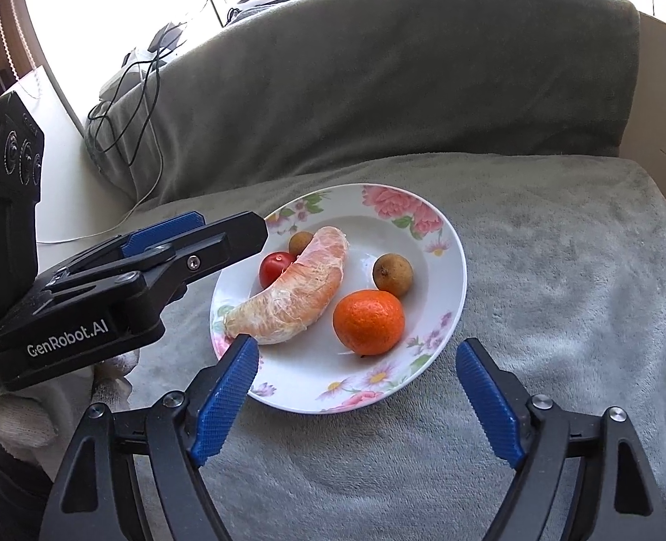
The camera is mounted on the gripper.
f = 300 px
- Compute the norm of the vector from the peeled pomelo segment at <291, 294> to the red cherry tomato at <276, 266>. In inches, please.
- The segment joining the peeled pomelo segment at <291, 294> and the red cherry tomato at <276, 266> has a length of 1.2 inches.
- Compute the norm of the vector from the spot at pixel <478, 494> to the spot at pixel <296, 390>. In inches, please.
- The segment joining the spot at pixel <478, 494> and the spot at pixel <296, 390> has a length of 4.6 inches.
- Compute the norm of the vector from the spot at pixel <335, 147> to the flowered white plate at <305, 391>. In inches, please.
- The segment joining the spot at pixel <335, 147> and the flowered white plate at <305, 391> has a length of 10.8 inches.
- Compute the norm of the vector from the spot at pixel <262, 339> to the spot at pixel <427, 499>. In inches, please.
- The segment joining the spot at pixel <262, 339> and the spot at pixel <427, 499> has a length of 5.4 inches.
